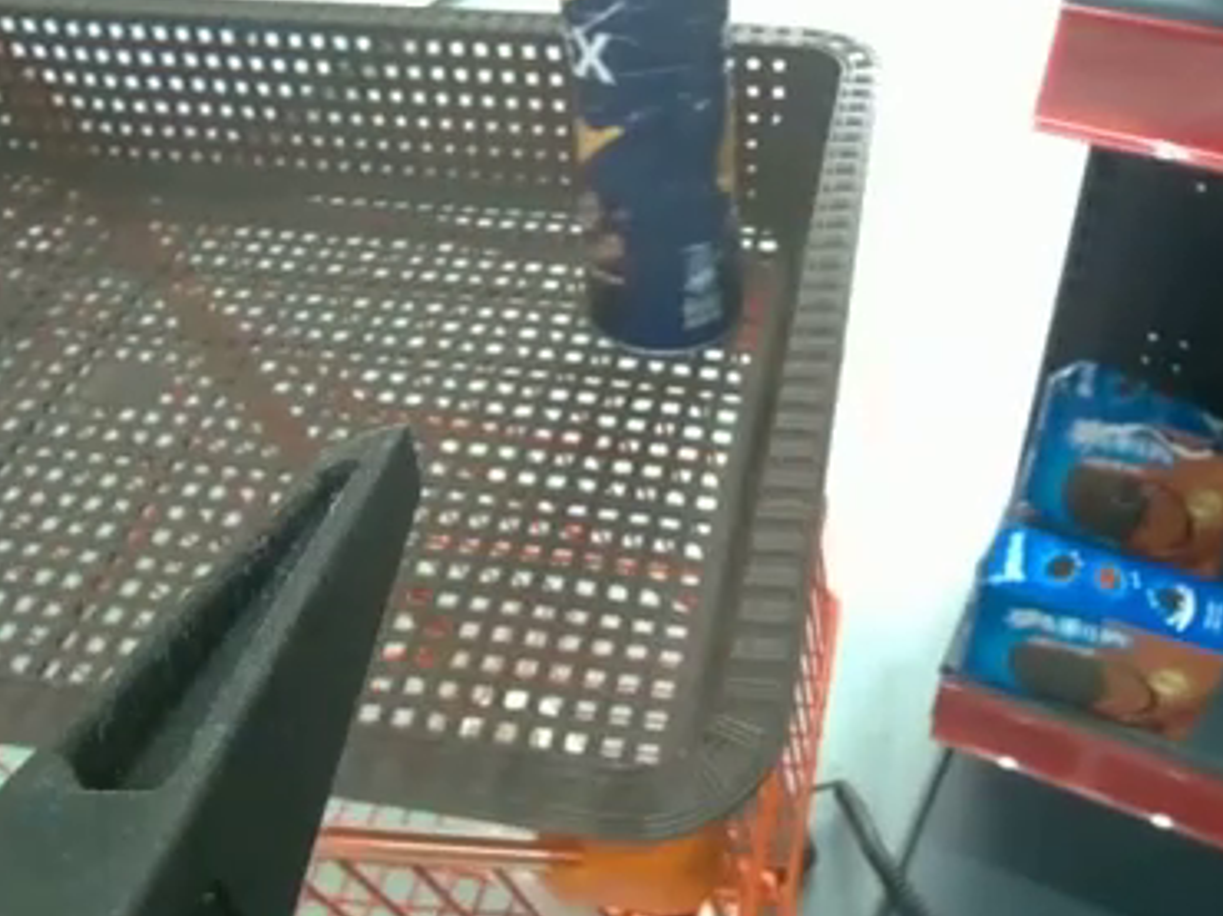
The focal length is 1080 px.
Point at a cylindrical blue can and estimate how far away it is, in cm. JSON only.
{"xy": [642, 114], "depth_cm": 34.0}
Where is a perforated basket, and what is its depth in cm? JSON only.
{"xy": [137, 239], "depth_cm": 47.5}
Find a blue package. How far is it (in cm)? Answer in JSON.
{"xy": [1105, 636], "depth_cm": 58.3}
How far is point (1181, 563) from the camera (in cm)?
69.0
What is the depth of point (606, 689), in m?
0.325
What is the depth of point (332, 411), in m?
0.403
